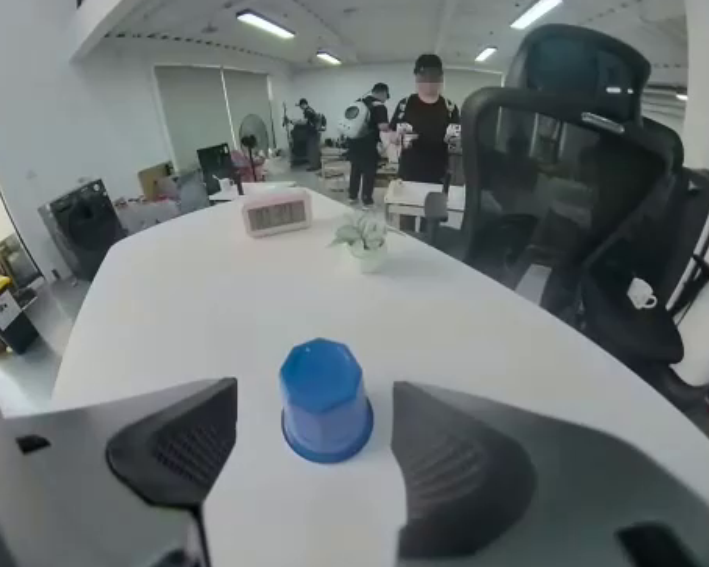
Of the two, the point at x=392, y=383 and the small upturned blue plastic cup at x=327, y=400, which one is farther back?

The point at x=392, y=383

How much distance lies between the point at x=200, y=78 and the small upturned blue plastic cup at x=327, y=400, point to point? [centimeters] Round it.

Approx. 508 centimeters

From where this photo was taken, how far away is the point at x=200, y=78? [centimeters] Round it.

Approx. 264 centimeters

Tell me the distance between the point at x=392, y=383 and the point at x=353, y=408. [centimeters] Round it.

Approx. 9 centimeters

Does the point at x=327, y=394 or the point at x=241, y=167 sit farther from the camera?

The point at x=241, y=167

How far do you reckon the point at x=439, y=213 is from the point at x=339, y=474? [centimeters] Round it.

Approx. 82 centimeters

